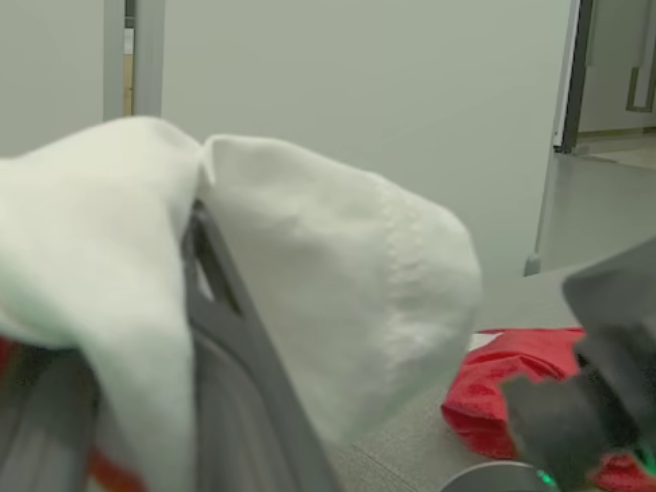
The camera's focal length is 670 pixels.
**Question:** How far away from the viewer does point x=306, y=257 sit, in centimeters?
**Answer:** Somewhere near 10.3 cm.

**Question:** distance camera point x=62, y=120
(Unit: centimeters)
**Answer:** Close to 73.6 cm.

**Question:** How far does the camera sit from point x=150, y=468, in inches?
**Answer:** 2.8 in from the camera.

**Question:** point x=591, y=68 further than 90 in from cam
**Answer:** yes

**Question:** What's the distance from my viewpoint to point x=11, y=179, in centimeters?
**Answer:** Point x=11, y=179 sits about 6.6 cm away.

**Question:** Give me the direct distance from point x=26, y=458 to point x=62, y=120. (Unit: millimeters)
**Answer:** Approximately 751 mm.

